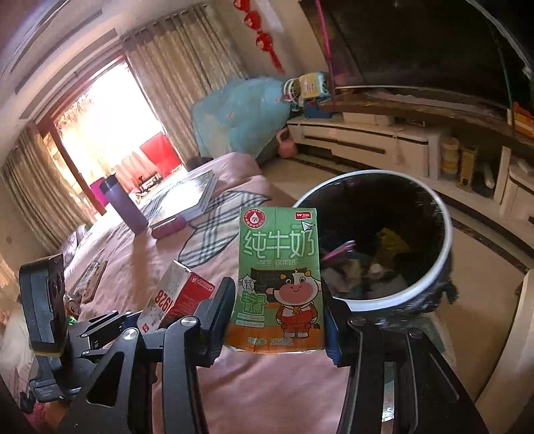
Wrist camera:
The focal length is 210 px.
- Using the usual image convention with the origin at the top-left corner, which has a greater row index: the purple bottle seen at <113, 192> or the green juice pouch seen at <277, 315>?
- the green juice pouch
- In an upside-down mirrored copy of this picture, flipped only top to bottom, which half holds the purple bottle seen at <113, 192>: left or right?
- left
- If the arm adds an item to the right end of the row formed by the purple bottle seen at <113, 192> and the green juice pouch seen at <277, 315>, which one does it go next to, the purple bottle seen at <113, 192> or the green juice pouch seen at <277, 315>?
- the green juice pouch
- Moving the round bin seen at <362, 205> the greatest distance sideways to touch a side border, which border, left or right, would it touch?
- left
